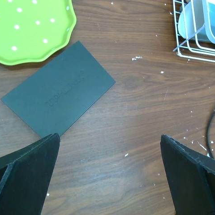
Check whether the black box at (59,96) sits less than 0.37m away from the jaw tips. Answer yes or no.
Yes

Compute the depth of the green plate at (18,26) in camera coordinates. Tell me briefly.
It's 0.285m away.

How far laterally do the gripper fingers have to travel to be aligned with the green plate at (18,26)? Tell me briefly.
About 0.157m left, I think.

